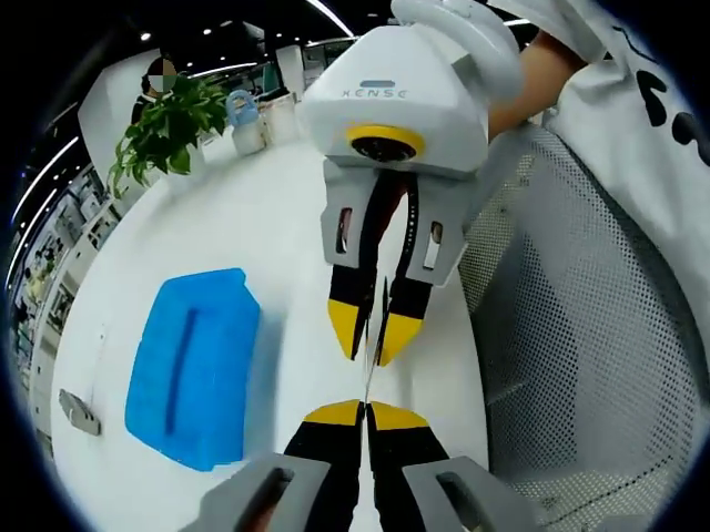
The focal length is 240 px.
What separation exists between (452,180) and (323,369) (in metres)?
0.163

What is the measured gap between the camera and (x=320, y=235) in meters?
0.277

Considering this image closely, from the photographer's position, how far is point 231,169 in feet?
1.592

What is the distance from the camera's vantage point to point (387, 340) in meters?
0.139

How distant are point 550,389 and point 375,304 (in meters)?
0.169

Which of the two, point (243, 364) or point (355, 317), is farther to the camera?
point (243, 364)

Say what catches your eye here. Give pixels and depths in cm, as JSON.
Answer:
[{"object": "blue container", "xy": [190, 367], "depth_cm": 18.1}]

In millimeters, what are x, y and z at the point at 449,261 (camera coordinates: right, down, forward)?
(44, -13, 120)

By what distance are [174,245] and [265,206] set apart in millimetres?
197

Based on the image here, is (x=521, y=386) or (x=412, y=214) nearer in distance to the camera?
(x=412, y=214)

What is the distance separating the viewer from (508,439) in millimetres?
137

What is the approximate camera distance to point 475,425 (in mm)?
141

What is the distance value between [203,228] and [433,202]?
1.282ft

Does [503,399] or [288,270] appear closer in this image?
[503,399]

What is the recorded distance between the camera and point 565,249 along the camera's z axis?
0.441 feet

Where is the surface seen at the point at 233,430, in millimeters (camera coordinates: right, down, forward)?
(-102, 111, 133)

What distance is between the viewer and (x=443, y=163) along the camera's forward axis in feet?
0.258

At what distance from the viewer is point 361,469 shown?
130 millimetres
